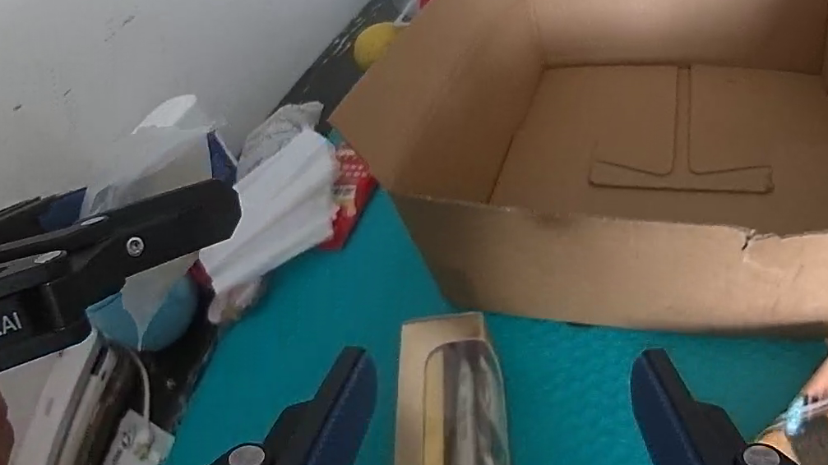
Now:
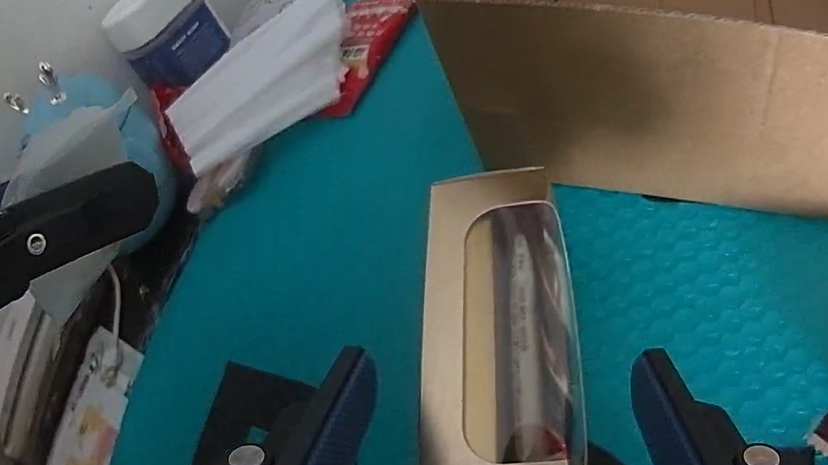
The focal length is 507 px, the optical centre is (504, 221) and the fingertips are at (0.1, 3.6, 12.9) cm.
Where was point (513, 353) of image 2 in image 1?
[457, 441]
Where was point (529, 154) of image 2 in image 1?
[477, 294]
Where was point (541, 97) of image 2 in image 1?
[484, 258]
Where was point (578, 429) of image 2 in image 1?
out of view
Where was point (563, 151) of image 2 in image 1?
[503, 293]
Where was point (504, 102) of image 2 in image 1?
[456, 260]
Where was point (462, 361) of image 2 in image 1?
[423, 446]
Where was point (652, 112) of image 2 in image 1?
[561, 270]
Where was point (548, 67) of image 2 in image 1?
[484, 242]
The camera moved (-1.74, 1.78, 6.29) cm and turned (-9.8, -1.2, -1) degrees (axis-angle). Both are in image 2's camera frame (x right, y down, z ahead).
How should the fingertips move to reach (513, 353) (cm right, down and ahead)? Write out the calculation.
In image 1: (457, 441)
Lens distortion: too large to triangulate
Estimated depth: about 11.9 cm
Right of the camera = (x - centre x) * depth / focal length = (513 - 504) * 11.9 / 507 = 0.2 cm
Down from the camera = (y - centre y) * depth / focal length = (353 - 221) * 11.9 / 507 = 3.1 cm
From the fingertips = (right, down, depth) - fingertips = (0.2, 3.1, 11.9) - (0.1, 3.6, 12.9) = (0.1, -0.5, -1.0) cm
Between the fingers? yes
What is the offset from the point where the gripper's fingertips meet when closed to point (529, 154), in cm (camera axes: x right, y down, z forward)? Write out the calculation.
In image 1: (477, 294)
Lens distortion: small
With the camera's turn undone = (477, 294) rotated by (9.8, 1.2, 1) degrees = (487, 206)
Disparity in y = 206 - 154 = 52 px
Pixels from centre = 206 - 221 = -15 px
Depth = (focal length * move down - pixels from centre * move ahead) / disparity = (507 * 1.78 - (-15) * 6.29) / 52 = (902.46 - (-94.35)) / 52 = 996.81 / 52 = 19.2 cm
Right of the camera = (x - centre x) * depth / focal length = (529 - 504) * 19.2 / 507 = 0.9 cm
Down from the camera = (y - centre y) * depth / focal length = (154 - 221) * 19.2 / 507 = -2.5 cm
From the fingertips = (right, down, depth) - fingertips = (0.9, -2.5, 19.2) - (0.1, 3.6, 12.9) = (0.8, -6.1, 6.3) cm
Between the fingers? no
